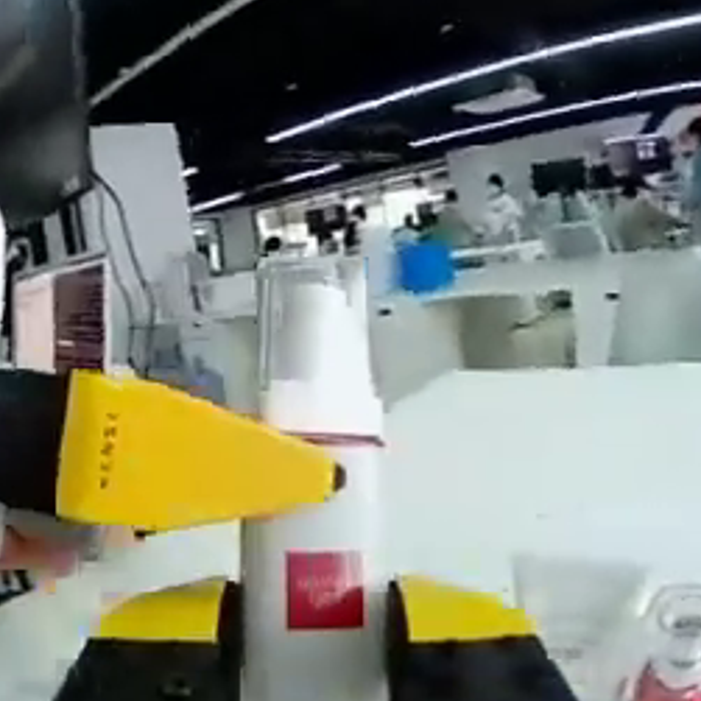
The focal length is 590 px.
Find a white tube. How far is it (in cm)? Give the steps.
Location: (314, 568)
Opposite edges: (244, 539), (378, 539)
Apparent size = 378 - 244 = 134 px
True size ≈ 2.6 cm
Depth = focal length · true size / apparent size = 590 · 2.6 / 134 = 11.4 cm
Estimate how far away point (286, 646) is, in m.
0.10
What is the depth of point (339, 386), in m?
0.12
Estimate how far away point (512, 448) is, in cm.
78.6
